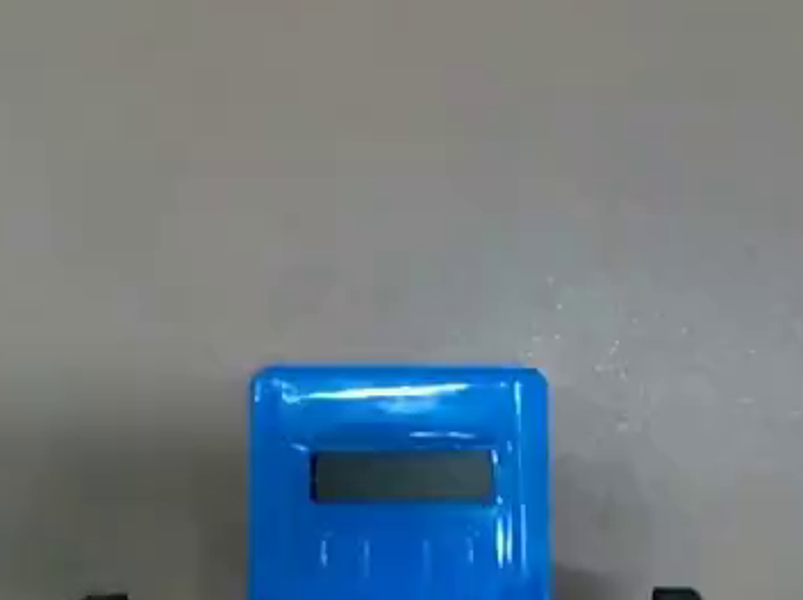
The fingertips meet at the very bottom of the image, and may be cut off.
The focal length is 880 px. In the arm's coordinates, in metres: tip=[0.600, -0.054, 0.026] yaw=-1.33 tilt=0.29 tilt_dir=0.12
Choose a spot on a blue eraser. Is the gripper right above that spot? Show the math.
Blue eraser: at (401, 582)
Spot straight below the gripper: (400, 598)
Error right in the image ≈ 0.001 m
Error up in the image ≈ 0.005 m
Image right, in the arm's axes = (cos(yaw), sin(yaw)) = (cos(-1.33), sin(-1.33)) = (0.238, -0.971)
Image up, in the arm's axes = (-sin(yaw), cos(yaw)) = (0.971, 0.238)
Move = error right · image right + error up · image up = 0.001 · (0.238, -0.971) + 0.005 · (0.971, 0.238) = (0.005, 0.000) m
Target = tip + move = (0.600, -0.054) + (0.005, 0.000) = (0.605, -0.054) m
Length of the move = √(0.005² + 0.000²) = 0.005 m
Lined up (within 0.02 m)? 0.005 < 0.02, so yes
